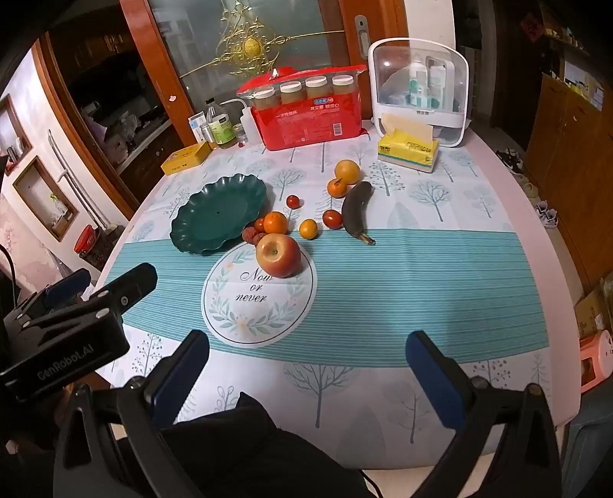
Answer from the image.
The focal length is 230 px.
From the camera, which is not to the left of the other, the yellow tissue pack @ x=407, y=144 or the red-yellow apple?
the yellow tissue pack
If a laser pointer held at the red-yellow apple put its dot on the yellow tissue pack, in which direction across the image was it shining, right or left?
right
